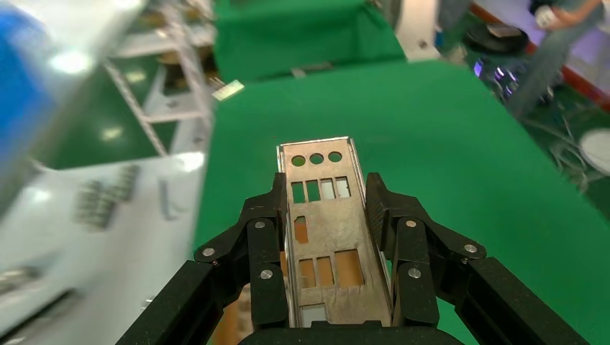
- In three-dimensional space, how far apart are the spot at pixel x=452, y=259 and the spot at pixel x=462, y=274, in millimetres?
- 5 mm
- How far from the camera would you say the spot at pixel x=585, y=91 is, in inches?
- 79.6 in
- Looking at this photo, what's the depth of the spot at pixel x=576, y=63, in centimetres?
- 211.2 cm
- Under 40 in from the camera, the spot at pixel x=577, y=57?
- no
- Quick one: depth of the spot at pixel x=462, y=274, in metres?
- 0.102 m
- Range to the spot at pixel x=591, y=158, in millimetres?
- 1621 mm
